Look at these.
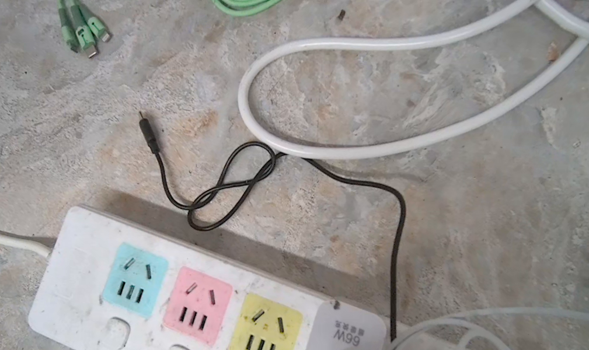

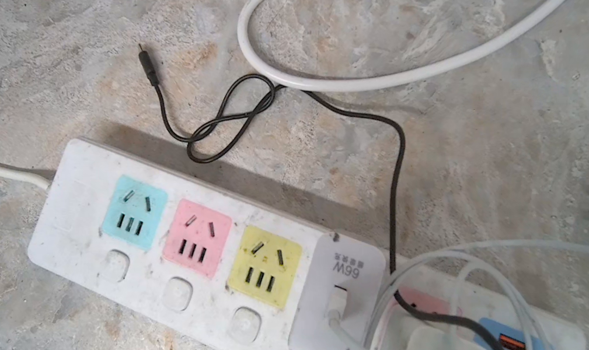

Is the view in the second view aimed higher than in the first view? no
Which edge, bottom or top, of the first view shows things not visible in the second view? top
